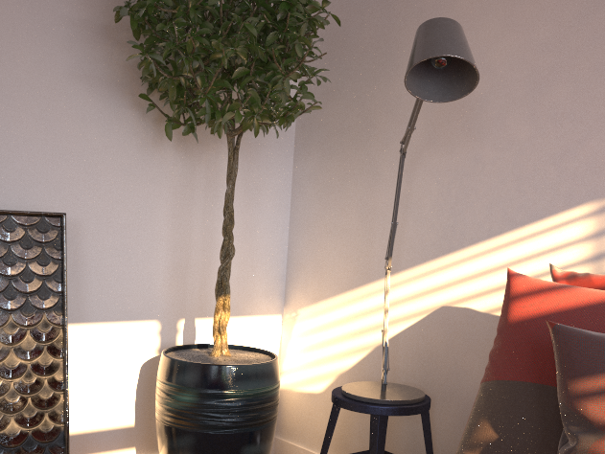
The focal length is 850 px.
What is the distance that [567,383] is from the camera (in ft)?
5.46

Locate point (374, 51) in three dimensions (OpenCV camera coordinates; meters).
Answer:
(0.28, -0.67, 3.29)

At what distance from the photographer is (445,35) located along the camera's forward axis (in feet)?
7.15

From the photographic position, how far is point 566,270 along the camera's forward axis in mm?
2412

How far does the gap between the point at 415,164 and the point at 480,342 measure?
70cm

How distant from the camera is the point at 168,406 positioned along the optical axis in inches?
114

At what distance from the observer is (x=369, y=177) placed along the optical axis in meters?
3.29

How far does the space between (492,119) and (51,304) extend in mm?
1576

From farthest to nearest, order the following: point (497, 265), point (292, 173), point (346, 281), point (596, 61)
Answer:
point (292, 173) → point (346, 281) → point (497, 265) → point (596, 61)

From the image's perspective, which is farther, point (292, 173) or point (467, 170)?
point (292, 173)

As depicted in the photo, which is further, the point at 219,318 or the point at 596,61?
the point at 219,318

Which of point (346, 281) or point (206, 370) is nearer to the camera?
point (206, 370)

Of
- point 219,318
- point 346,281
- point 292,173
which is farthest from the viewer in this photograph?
point 292,173

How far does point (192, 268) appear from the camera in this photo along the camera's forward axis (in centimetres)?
337

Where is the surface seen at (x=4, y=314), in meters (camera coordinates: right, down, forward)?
(-0.93, 0.28, 2.71)

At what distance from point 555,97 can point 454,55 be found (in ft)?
2.16

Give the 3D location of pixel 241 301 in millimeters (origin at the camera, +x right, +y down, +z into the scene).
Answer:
(-254, 309, 3528)

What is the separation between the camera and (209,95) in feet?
9.14

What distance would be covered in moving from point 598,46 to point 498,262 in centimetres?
74

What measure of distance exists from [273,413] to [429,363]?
58 cm

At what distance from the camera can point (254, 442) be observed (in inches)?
114

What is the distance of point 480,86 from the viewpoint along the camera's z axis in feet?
9.44

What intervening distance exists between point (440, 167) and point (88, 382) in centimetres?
150
